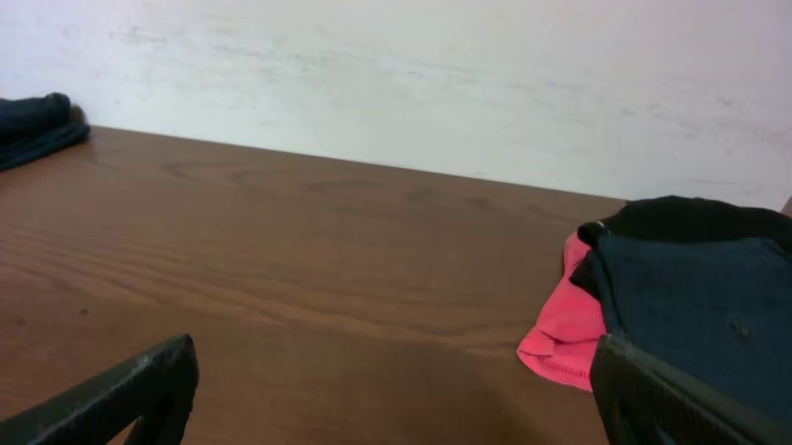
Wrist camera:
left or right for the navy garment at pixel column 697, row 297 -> Right
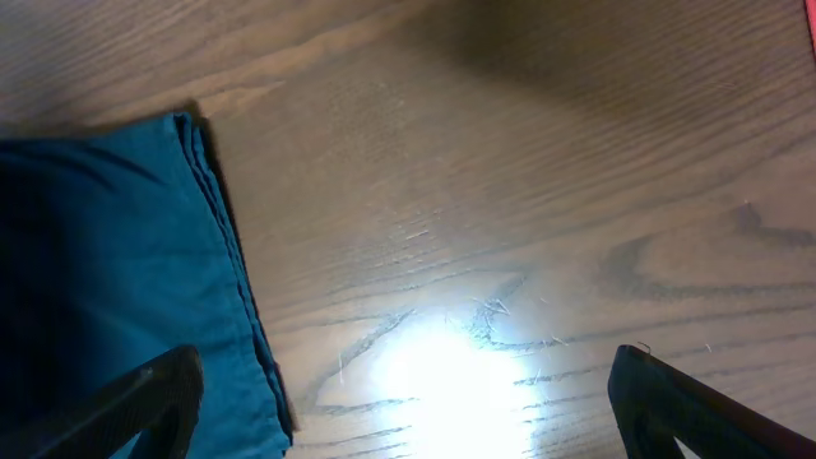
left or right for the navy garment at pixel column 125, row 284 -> Left
